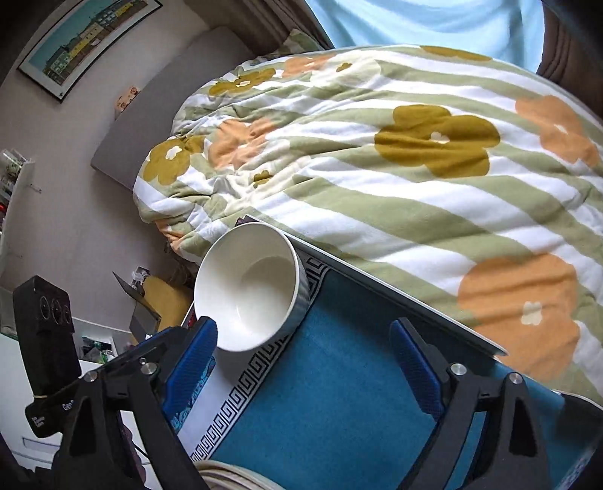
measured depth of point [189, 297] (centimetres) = 90.8
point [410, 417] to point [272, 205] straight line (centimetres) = 46.8
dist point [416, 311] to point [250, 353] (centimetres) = 16.3
